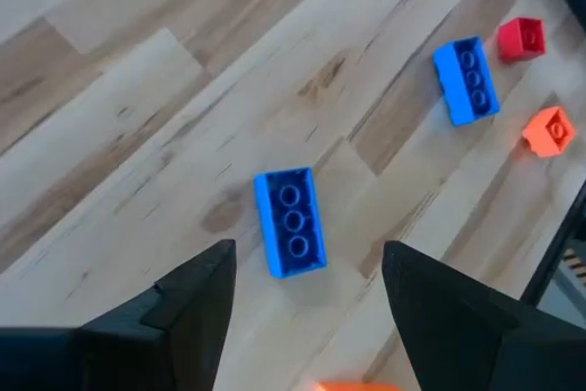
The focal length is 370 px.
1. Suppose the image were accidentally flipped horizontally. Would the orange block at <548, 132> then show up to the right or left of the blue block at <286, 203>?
Left
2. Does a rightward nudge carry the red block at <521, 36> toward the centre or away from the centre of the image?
Away from the centre
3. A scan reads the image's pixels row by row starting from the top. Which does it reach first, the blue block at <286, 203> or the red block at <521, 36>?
The red block
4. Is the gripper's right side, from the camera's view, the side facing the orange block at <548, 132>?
Yes
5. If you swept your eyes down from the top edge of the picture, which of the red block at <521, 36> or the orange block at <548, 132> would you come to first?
The red block
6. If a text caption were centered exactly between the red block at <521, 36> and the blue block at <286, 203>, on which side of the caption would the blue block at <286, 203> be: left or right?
Left
